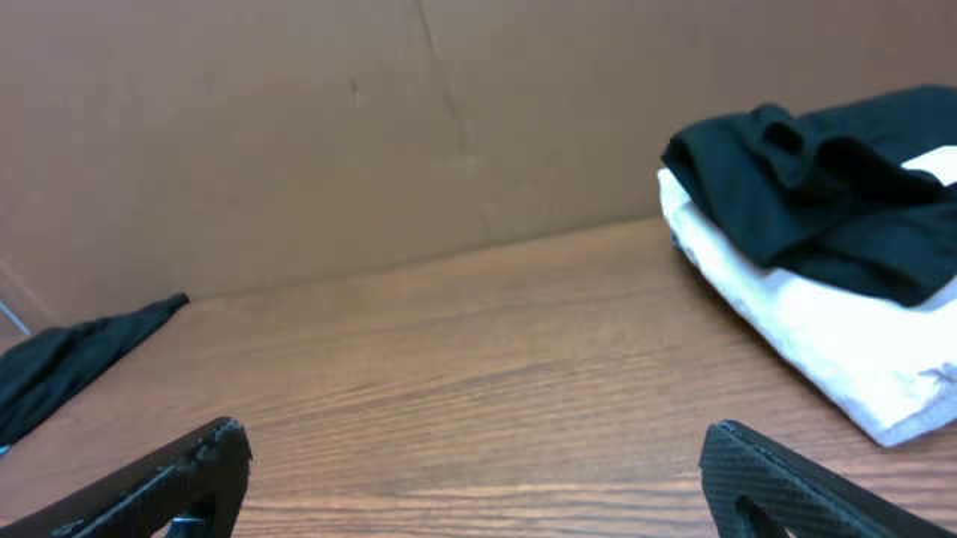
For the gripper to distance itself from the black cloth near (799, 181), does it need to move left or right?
left
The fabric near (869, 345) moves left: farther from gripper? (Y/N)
N
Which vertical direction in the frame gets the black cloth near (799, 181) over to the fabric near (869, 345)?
down
